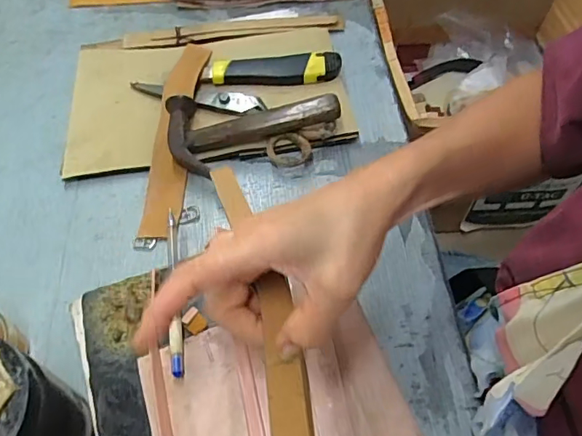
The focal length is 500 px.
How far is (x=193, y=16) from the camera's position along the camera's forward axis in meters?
0.641

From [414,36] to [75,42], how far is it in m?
0.515

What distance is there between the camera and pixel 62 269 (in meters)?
0.450

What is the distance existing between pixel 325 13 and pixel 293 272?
45.2 centimetres

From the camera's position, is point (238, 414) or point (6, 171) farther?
point (6, 171)

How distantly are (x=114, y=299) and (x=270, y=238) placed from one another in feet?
0.555

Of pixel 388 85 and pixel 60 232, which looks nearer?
pixel 60 232

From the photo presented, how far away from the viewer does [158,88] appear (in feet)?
1.848

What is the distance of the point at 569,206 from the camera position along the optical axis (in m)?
0.283

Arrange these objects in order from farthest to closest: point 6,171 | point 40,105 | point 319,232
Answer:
point 40,105 > point 6,171 > point 319,232

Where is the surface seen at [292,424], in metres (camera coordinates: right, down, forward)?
(0.001, 0.119, 0.289)

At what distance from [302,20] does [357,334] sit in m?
0.420

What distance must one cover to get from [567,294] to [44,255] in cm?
42.0

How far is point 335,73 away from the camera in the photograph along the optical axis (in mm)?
545

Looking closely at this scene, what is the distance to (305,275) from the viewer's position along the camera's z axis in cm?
27.7

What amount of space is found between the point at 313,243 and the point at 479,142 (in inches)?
5.95

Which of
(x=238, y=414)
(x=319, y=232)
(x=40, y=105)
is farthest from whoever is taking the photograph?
(x=40, y=105)

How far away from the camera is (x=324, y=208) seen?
29.0 centimetres

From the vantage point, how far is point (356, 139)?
51.6 centimetres

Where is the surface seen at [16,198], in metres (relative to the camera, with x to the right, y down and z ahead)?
(-0.273, -0.020, 0.500)

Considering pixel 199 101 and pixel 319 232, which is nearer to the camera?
pixel 319 232

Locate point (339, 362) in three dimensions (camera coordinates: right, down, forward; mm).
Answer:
(34, 101, 350)

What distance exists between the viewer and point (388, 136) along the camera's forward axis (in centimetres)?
52.4
